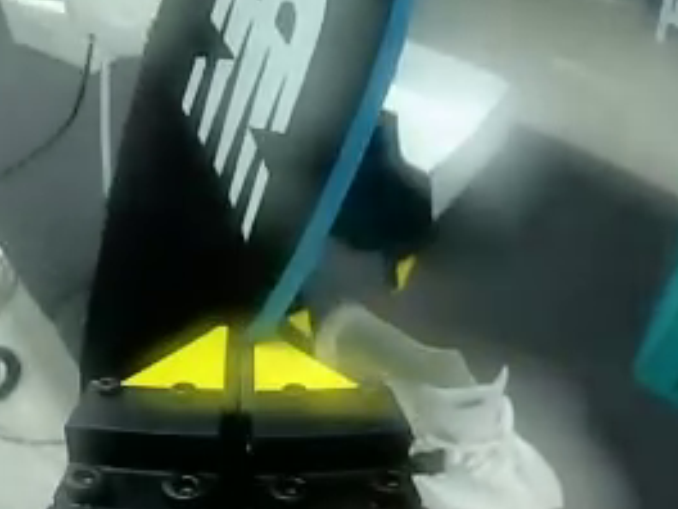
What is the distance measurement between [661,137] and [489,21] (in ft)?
3.742

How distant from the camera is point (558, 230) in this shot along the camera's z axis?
682mm

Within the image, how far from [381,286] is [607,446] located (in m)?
0.323

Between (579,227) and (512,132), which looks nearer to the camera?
(579,227)

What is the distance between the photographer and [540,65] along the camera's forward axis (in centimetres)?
231.5

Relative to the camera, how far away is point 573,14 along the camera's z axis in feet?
8.722

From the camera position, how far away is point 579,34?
2.497 metres

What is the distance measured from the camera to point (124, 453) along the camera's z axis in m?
0.081

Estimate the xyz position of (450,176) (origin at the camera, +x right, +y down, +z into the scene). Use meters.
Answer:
(0.142, -0.094, 0.674)

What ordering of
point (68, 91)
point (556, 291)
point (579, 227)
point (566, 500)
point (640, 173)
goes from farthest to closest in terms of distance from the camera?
point (640, 173), point (68, 91), point (579, 227), point (556, 291), point (566, 500)

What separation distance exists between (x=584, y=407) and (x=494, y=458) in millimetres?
154

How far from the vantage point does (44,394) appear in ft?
4.397

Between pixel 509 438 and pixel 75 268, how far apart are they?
1.822 feet

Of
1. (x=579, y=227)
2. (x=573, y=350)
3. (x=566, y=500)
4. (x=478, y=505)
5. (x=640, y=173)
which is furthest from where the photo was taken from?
(x=640, y=173)

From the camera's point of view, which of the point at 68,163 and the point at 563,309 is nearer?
the point at 563,309

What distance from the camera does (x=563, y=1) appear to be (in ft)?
9.059

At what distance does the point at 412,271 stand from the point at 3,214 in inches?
23.85

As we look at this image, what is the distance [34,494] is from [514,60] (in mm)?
2508

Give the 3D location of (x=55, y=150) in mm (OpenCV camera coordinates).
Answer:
(-481, -163, 820)

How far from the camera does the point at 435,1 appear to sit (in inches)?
108.71

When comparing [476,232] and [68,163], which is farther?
[68,163]

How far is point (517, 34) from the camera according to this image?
2.513 metres

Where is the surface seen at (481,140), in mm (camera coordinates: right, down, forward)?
(195, -146, 707)
